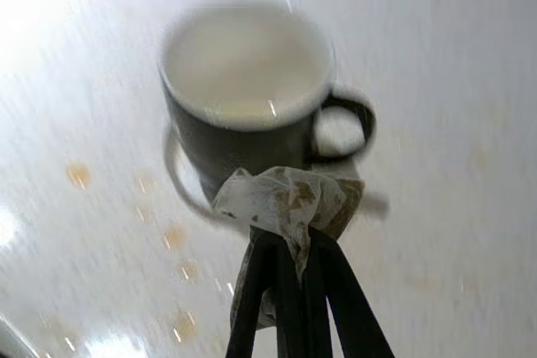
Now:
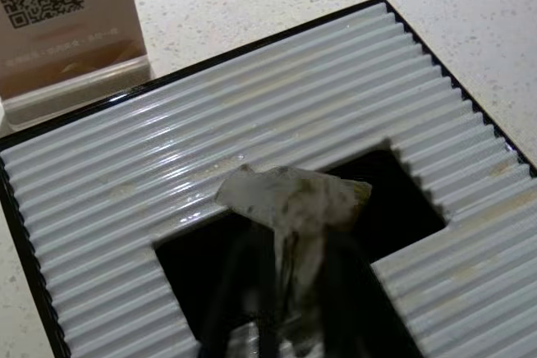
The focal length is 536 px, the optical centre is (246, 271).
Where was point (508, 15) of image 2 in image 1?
[89, 10]
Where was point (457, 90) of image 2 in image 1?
out of view
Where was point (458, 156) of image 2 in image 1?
out of view
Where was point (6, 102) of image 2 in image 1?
out of view
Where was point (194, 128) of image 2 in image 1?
out of view
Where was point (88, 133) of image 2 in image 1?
out of view
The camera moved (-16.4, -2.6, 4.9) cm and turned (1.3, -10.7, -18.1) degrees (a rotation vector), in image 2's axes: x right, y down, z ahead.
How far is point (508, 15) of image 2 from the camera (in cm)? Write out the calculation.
In image 1: (89, 10)
Lens distortion: small
Corrected for the turn = (89, 10) rotated by (-1.3, 10.7, 18.1) degrees = (276, 11)
Parallax in x = 276 - 508 = -232 px
Pixels from centre = 276 - 246 = 30 px
Depth = (focal length * move right - pixels from centre * move ahead) / parallax = (536 * (-16.4) - 30 * 4.9) / (-232) = (-8790.4 - 147) / (-232) = -8937.4 / (-232) = 38.5 cm
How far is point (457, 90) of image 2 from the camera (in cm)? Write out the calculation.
In image 1: out of view, so can't triangulate
Depth ≈ 15.4 cm
